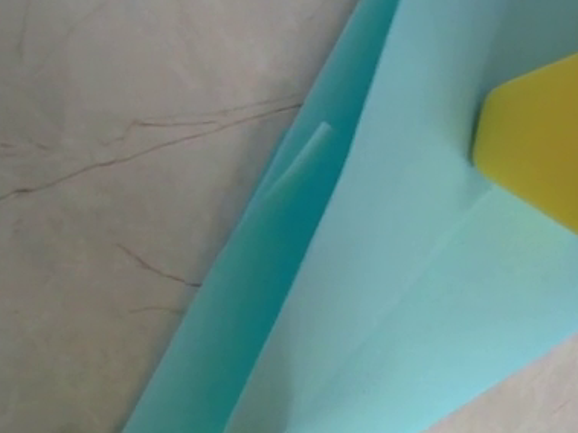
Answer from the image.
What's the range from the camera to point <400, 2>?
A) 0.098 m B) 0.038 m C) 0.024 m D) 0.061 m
A) 0.098 m
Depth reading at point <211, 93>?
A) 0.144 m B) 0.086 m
B) 0.086 m
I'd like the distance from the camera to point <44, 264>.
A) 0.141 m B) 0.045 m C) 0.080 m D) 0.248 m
C) 0.080 m
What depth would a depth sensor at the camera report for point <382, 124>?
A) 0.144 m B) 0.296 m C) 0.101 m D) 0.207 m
C) 0.101 m
